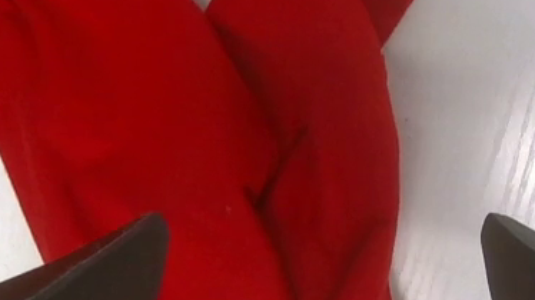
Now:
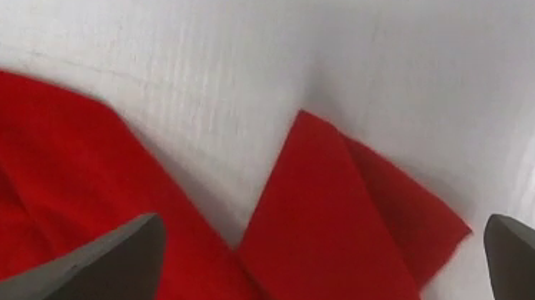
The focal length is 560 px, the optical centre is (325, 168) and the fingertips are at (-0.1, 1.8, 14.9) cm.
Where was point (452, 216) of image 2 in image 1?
out of view
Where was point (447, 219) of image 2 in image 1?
out of view
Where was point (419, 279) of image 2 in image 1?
[382, 33]
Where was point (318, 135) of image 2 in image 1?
out of view
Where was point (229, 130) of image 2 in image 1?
out of view
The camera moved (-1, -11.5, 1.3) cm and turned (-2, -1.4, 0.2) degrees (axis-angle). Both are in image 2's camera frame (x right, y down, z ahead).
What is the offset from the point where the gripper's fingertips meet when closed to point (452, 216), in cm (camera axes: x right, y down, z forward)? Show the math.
Same point in image 1: out of view, so can't triangulate
Depth ≈ 22.3 cm
Right of the camera = (x - centre x) · depth / focal length = (452 - 325) · 22.3 / 560 = 5.1 cm
Down from the camera = (y - centre y) · depth / focal length = (216 - 168) · 22.3 / 560 = 1.9 cm
Offset = (right, down, depth) - fingertips = (5.1, 1.9, 22.3) - (-0.1, 1.8, 14.9) = (5.2, 0.1, 7.4) cm
Is that point where the fingertips would close? no
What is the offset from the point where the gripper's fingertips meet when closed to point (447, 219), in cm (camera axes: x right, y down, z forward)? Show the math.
Same point in image 1: out of view, so can't triangulate
Depth ≈ 22.4 cm
Right of the camera = (x - centre x) · depth / focal length = (447 - 325) · 22.4 / 560 = 4.9 cm
Down from the camera = (y - centre y) · depth / focal length = (219 - 168) · 22.4 / 560 = 2.0 cm
Offset = (right, down, depth) - fingertips = (4.9, 2.0, 22.4) - (-0.1, 1.8, 14.9) = (5.0, 0.2, 7.5) cm
Is that point where the fingertips would close? no
